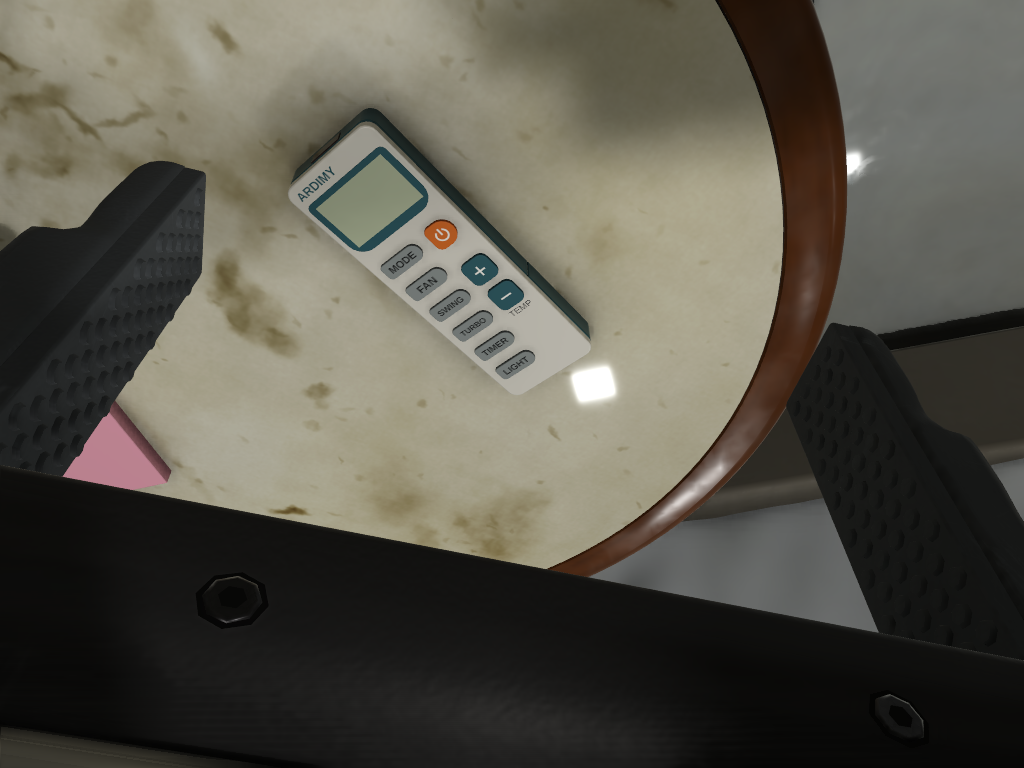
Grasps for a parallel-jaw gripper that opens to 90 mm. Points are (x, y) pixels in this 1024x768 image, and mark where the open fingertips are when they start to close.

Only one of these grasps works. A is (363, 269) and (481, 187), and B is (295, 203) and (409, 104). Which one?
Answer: A

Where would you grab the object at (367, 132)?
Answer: [[395, 301], [511, 216]]

